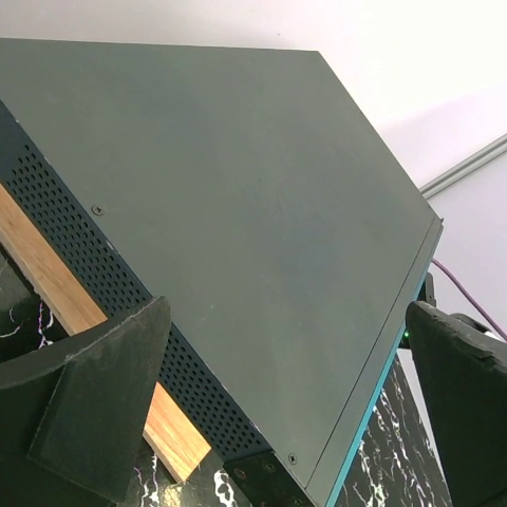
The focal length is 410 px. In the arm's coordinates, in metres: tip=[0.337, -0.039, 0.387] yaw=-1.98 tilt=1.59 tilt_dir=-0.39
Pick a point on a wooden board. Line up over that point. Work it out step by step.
Wooden board: pixel (170, 433)
Where the gripper would land: (184, 372)
Error right in the image ≈ 0.155 m (measured parallel to the ground, though from here the point appears left of the landing spot)
Error up in the image ≈ 0.082 m (measured parallel to the ground, though from here the point appears below the landing spot)
Image right, in the arm's axes = (cos(yaw), sin(yaw)) = (cos(-1.98), sin(-1.98)) = (-0.398, -0.917)
Image up, in the arm's axes = (-sin(yaw), cos(yaw)) = (0.917, -0.398)
Move = error right · image right + error up · image up = 0.155 · (-0.398, -0.917) + 0.082 · (0.917, -0.398) = (0.014, -0.175) m
Target = tip + move = (0.337, -0.039) + (0.014, -0.175) = (0.351, -0.214) m
Distance to move = √(0.014² + (-0.175)²) = 0.176 m
Lined up before the move (within 0.02 m)? 0.176 ≥ 0.02, so no
